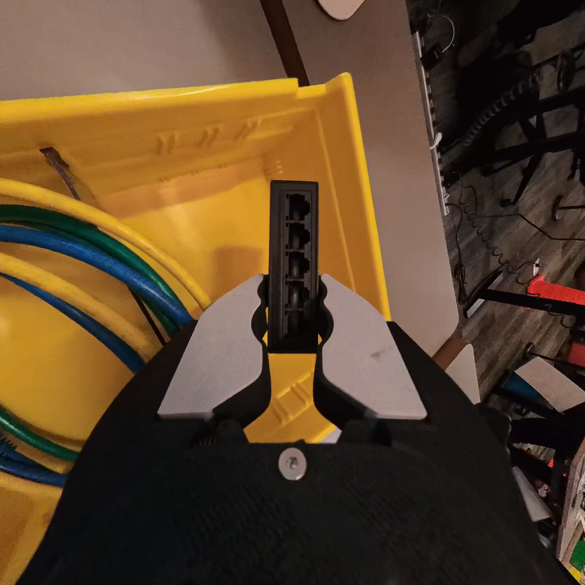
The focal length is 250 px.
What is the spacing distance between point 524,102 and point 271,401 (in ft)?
6.201

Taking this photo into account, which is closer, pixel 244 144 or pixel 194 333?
pixel 194 333

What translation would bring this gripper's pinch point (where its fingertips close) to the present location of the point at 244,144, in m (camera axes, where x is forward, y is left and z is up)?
(0.031, 0.035, 0.098)

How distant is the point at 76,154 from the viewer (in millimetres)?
114

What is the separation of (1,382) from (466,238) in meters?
2.113

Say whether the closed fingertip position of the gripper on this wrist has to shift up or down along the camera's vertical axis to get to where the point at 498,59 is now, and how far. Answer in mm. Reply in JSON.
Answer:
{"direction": "up", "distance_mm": 1222}

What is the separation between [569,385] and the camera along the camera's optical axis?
210.3 cm

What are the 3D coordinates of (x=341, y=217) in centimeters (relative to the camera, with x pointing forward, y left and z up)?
(18.7, -3.7, 5.7)

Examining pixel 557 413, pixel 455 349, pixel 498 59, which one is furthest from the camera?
pixel 557 413

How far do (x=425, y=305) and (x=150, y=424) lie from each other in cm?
43.9

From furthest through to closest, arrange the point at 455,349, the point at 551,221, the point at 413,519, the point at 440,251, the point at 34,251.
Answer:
the point at 551,221
the point at 455,349
the point at 440,251
the point at 34,251
the point at 413,519

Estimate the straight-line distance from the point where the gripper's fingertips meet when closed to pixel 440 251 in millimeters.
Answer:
366

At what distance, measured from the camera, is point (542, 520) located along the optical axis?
8.161 ft

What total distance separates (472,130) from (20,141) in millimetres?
1585

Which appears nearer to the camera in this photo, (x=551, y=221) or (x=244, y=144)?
(x=244, y=144)

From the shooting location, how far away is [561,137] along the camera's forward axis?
119.1 centimetres

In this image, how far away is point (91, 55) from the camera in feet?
0.526

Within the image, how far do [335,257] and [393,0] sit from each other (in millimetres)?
303

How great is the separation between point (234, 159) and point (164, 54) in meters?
0.082

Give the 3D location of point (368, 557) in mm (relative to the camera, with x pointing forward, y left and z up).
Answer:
(39, -12, -42)

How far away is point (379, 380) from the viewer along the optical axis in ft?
0.235

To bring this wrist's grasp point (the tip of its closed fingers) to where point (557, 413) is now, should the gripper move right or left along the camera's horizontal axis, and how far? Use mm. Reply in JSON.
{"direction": "right", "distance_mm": 2207}

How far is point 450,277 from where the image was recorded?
0.438 meters

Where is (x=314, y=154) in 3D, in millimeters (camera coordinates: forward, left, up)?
(177, -16, 100)

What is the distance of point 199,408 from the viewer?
6.4 centimetres

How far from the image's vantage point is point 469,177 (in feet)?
5.207

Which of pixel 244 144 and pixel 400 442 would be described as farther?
pixel 244 144
